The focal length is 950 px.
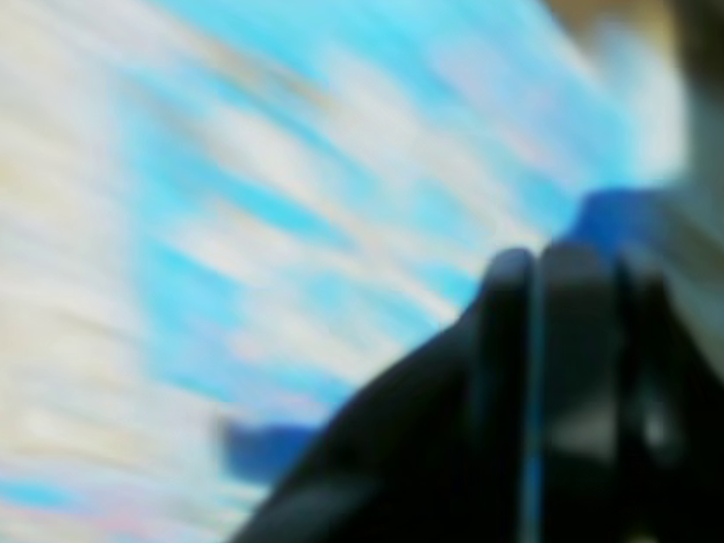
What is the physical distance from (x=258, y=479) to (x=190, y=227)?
0.048m

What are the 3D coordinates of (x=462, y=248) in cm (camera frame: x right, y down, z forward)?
(1.7, -0.4, 15.6)

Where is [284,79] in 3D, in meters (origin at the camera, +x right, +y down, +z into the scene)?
(-0.011, -0.029, 0.157)

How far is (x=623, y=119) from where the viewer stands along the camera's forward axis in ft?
0.467

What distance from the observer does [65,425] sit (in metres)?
0.188

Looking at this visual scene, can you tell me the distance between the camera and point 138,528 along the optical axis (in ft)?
0.624

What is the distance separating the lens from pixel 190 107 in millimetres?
163

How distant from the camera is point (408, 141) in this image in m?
0.154

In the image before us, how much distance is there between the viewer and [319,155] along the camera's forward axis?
15.9 centimetres

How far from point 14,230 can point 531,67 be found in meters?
0.093

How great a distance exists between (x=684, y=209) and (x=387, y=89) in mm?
50

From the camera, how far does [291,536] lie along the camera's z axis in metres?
0.073

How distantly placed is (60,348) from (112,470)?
0.025m

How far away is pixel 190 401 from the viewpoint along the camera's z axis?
17.9cm

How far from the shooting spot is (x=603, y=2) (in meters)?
0.139

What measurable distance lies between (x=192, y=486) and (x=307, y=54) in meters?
0.082

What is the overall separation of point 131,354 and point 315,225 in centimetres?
4.3

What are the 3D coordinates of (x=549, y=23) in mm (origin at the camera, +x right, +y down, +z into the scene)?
(28, -37, 142)
